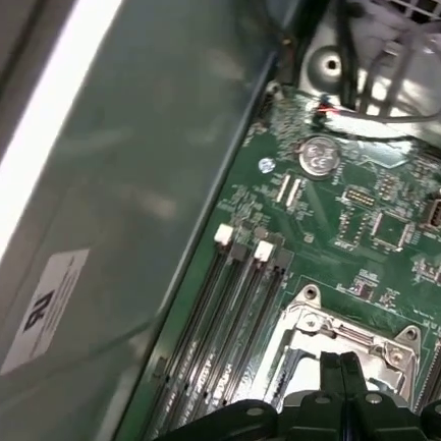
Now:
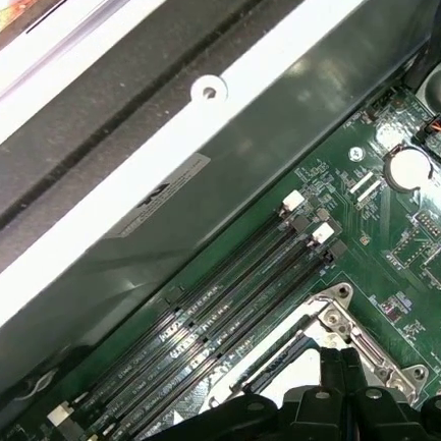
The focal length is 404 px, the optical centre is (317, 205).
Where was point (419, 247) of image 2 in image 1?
[361, 222]
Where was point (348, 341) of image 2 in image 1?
[334, 336]
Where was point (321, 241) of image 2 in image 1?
[265, 259]
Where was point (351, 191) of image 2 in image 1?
[278, 200]
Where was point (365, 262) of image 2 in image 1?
[318, 258]
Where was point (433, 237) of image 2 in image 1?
[369, 207]
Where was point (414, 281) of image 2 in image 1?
[370, 254]
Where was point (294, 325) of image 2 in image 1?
[280, 344]
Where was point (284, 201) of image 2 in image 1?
[216, 238]
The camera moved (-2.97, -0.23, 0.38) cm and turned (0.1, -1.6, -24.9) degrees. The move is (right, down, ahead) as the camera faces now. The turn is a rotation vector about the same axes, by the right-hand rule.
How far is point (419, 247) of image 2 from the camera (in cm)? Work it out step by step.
In image 1: (361, 222)
Lens distortion: small
Without the rotation = (361, 222) rotated by (-0.1, 1.6, 24.9) degrees = (361, 242)
Parallax in x = 361 - 419 = -58 px
Pixels from centre = 361 - 317 = 44 px
Depth = (focal length * move right - pixels from centre * move ahead) / parallax = (404 * (-2.97) - 44 * 0.38) / (-58) = (-1199.88 - 16.72) / (-58) = -1216.6 / (-58) = 21.0 cm
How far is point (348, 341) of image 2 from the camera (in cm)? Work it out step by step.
In image 1: (334, 336)
Lens distortion: small
Without the rotation = (334, 336) rotated by (-0.1, 1.6, 24.9) degrees = (288, 334)
Parallax in x = 288 - 348 = -60 px
Pixels from centre = 288 - 317 = -29 px
Depth = (focal length * move right - pixels from centre * move ahead) / parallax = (404 * (-2.97) - (-29) * 0.38) / (-60) = (-1199.88 - (-11.02)) / (-60) = -1188.86 / (-60) = 19.8 cm
